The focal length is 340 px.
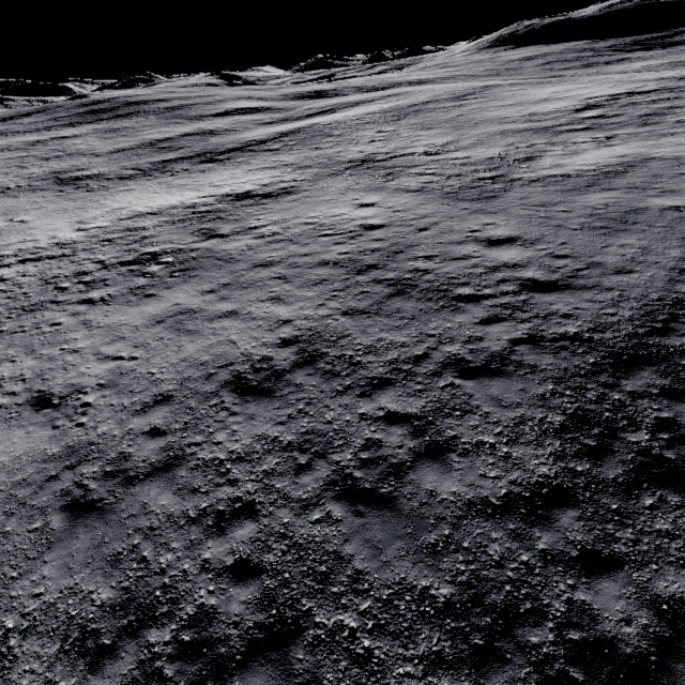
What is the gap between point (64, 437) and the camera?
864cm

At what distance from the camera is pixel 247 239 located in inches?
679

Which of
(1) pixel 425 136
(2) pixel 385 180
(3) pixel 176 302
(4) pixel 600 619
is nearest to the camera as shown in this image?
(4) pixel 600 619

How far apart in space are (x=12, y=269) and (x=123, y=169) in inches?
948

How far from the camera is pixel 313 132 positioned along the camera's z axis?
36719 mm

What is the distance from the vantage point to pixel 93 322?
41.9 feet

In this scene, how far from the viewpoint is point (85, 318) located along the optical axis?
1311 centimetres

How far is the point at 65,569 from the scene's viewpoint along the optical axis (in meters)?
6.36

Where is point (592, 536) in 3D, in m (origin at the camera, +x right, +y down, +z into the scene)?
(4.14, 3.22, 5.68)

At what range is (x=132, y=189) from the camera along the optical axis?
98.3 feet

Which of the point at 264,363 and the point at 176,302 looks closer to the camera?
the point at 264,363

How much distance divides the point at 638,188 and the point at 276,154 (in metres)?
28.3

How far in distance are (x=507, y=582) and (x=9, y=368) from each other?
15.0 meters

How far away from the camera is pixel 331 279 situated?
41.9ft

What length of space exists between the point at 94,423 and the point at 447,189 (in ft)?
57.7

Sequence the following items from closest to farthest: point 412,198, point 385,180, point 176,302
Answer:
point 176,302
point 412,198
point 385,180

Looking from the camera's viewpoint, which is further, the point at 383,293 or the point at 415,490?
the point at 383,293

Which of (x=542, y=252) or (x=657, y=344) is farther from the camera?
(x=542, y=252)

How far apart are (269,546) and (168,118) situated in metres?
82.3

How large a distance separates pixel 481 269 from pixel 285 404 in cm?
792

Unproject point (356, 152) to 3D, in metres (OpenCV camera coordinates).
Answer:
(1.16, -15.19, 27.39)

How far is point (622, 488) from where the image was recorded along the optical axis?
6105 millimetres

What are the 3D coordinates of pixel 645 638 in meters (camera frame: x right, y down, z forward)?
(4.23, 4.13, 4.78)
